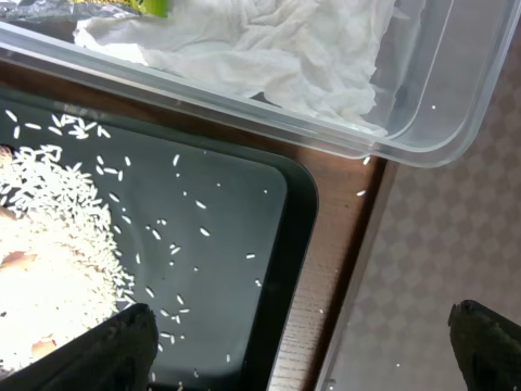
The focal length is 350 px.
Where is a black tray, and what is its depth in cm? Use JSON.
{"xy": [253, 188], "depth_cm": 21.7}
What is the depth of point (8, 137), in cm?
18.5
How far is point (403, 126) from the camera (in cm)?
21.5
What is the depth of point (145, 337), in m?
0.097
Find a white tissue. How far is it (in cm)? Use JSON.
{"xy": [290, 49], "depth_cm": 19.4}
